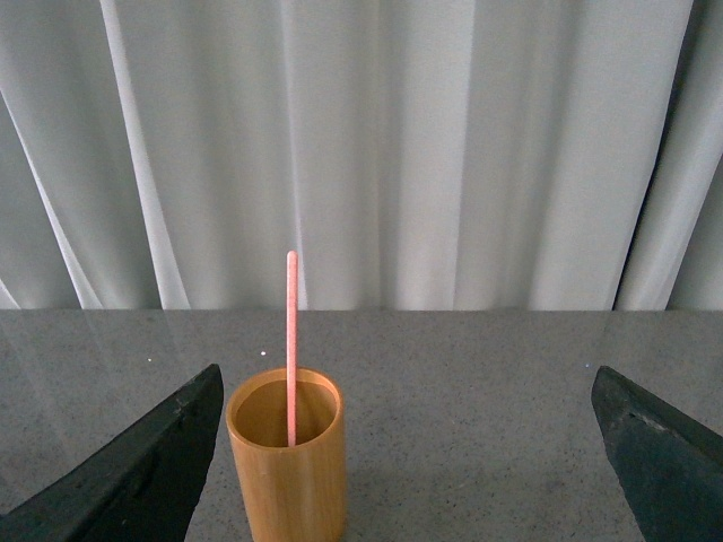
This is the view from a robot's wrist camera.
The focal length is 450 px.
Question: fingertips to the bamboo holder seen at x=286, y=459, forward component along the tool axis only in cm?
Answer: Around 10.9 centimeters.

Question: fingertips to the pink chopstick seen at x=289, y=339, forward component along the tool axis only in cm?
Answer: Around 19.0 centimeters.

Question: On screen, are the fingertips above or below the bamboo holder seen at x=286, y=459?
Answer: Above.

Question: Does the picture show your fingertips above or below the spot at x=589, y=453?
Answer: Above.

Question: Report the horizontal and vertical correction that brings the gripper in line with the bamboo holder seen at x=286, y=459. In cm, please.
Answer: Left 5.6 centimeters / down 16.9 centimeters.

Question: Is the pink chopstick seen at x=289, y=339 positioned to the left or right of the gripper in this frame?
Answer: Left.

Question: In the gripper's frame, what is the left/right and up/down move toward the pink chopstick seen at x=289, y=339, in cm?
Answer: Left 6.2 centimeters / down 13.8 centimeters.

